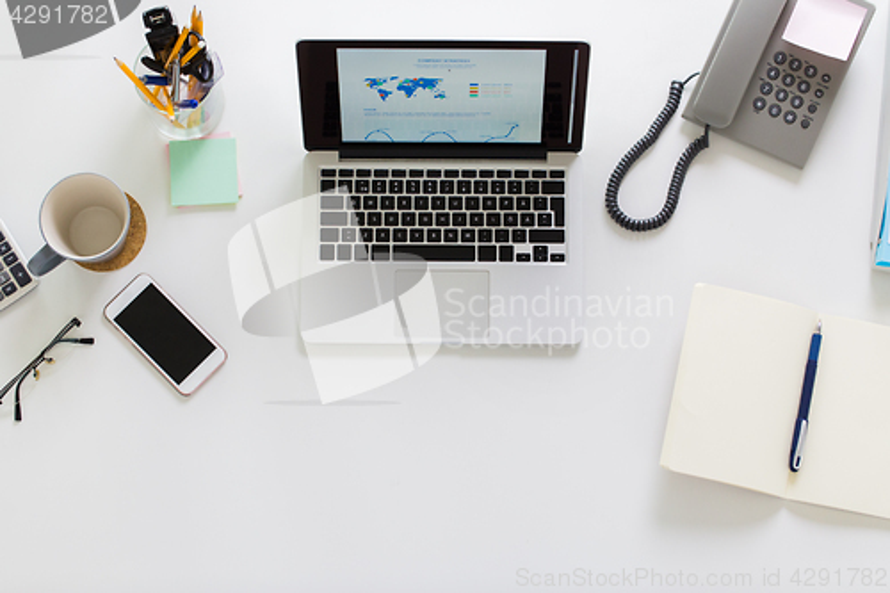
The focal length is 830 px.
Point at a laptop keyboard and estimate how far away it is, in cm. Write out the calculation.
Position in the image: (444, 214)
Edge pixels: (321, 214), (565, 216)
Size in pixels = √((565 - 321)² + (216 - 214)²) = 244 px
Actual size ≈ 26.7 cm
Depth = focal length · actual size / size in pixels = 830 · 26.7 / 244 = 90.8 cm
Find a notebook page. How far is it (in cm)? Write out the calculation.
Position in the image: (737, 389)
Edge pixels: (723, 481), (752, 296)
Size in pixels = √((752 - 723)² + (481 - 296)²) = 187 px
Actual size ≈ 19.9 cm
Depth = focal length · actual size / size in pixels = 830 · 19.9 / 187 = 88.3 cm
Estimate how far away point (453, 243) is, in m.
0.907
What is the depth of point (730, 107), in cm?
90.3
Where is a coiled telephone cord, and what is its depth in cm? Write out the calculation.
Position in the image: (639, 152)
Edge pixels: (627, 228), (696, 73)
Size in pixels = √((696 - 627)² + (228 - 73)²) = 170 px
Actual size ≈ 18.9 cm
Depth = focal length · actual size / size in pixels = 830 · 18.9 / 170 = 92.3 cm
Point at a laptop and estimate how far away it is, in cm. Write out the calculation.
Position in the image: (444, 193)
Edge pixels: (440, 43), (447, 342)
Size in pixels = √((447 - 440)² + (342 - 43)²) = 299 px
Actual size ≈ 32.6 cm
Depth = focal length · actual size / size in pixels = 830 · 32.6 / 299 = 90.5 cm
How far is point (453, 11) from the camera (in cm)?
94.6
